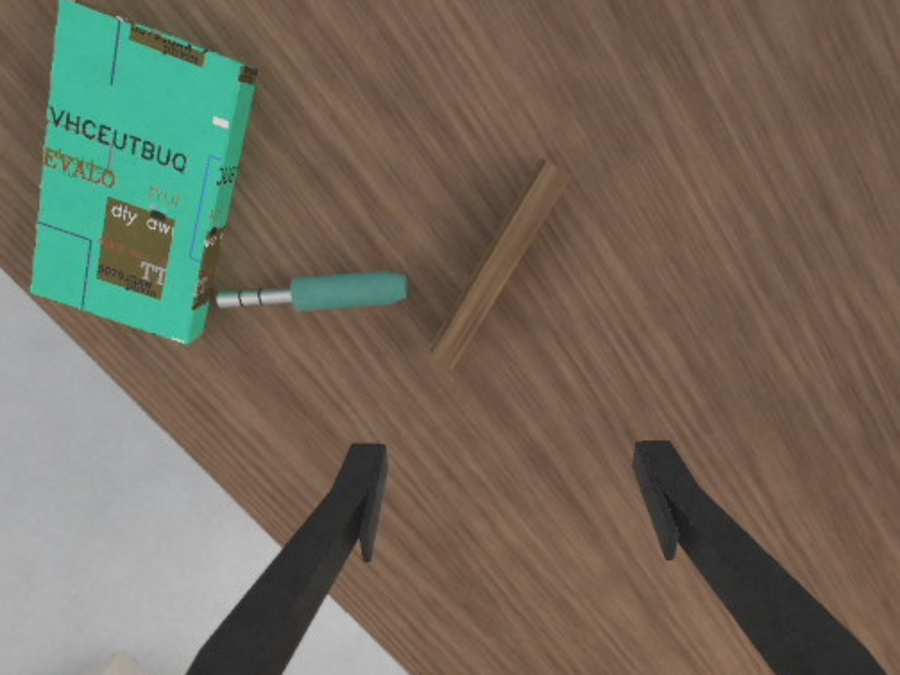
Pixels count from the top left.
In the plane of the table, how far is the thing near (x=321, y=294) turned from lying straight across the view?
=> 5°
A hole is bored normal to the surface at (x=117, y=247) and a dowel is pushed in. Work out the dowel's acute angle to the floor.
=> 90°
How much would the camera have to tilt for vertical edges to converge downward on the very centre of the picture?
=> 19°
